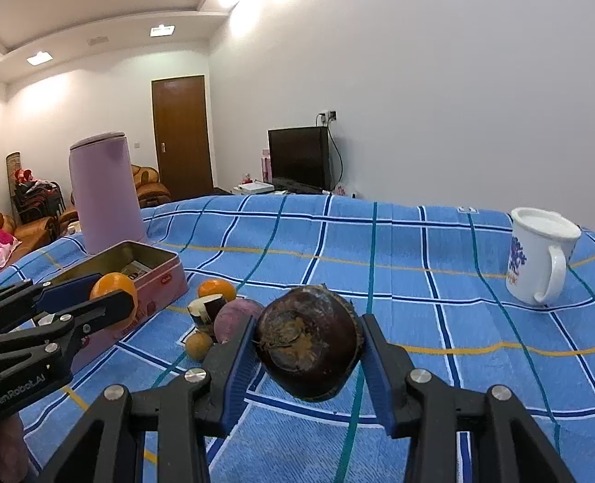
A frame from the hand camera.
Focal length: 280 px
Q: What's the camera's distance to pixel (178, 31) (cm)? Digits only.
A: 307.6
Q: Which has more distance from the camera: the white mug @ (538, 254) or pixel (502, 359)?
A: white mug @ (538, 254)
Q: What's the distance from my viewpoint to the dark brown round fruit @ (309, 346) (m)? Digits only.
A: 0.095
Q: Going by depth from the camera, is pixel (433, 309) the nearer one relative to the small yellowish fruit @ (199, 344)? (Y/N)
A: N
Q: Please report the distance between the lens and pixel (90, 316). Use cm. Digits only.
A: 12.1
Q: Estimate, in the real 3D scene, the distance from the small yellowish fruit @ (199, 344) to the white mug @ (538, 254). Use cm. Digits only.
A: 35.3
